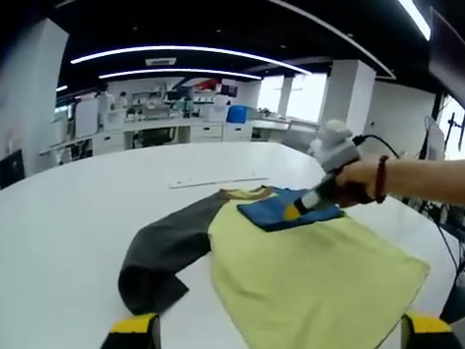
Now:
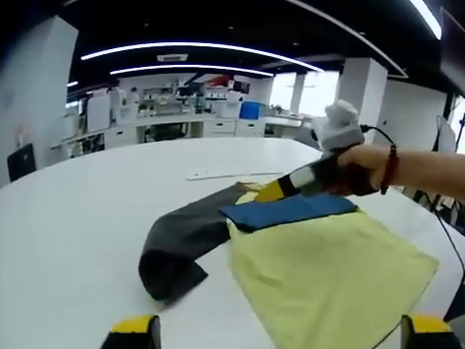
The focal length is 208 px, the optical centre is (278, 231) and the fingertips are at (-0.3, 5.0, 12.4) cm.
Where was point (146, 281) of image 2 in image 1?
[125, 296]
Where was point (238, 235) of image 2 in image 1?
[220, 247]
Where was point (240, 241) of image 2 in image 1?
[222, 253]
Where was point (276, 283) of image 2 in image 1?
[259, 297]
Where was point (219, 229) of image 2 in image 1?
[200, 241]
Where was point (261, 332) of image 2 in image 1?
[244, 348]
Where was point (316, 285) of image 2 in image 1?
[301, 296]
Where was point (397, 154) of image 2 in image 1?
[386, 166]
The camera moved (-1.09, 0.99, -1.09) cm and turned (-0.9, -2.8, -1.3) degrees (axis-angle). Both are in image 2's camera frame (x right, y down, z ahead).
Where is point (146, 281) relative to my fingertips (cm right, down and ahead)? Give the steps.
In image 1: (125, 296)
Lens distortion: too large to triangulate
Depth ~ 19.0 cm
Right of the camera ~ -14.5 cm
Down from the camera ~ 5.4 cm
Offset = (right, down, depth) - fingertips = (-14.5, 5.4, 19.0) - (-0.3, 5.0, 12.4) = (-14.2, 0.4, 6.6) cm
If I closed now, would that point be between the fingertips? no
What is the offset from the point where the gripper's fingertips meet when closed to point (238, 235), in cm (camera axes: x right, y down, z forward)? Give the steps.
In image 1: (220, 247)
Lens distortion: small
Corrected for the turn = (220, 247) rotated by (0.9, 2.8, 1.3) degrees = (231, 242)
Shift in x = 231 - 238 = -7 px, too small to triangulate
Depth ~ 31.4 cm
Right of the camera ~ -6.2 cm
Down from the camera ~ 0.6 cm
Offset = (right, down, depth) - fingertips = (-6.2, 0.6, 31.4) - (-0.3, 5.0, 12.4) = (-5.9, -4.4, 19.0) cm
If I closed now, would that point be between the fingertips? no
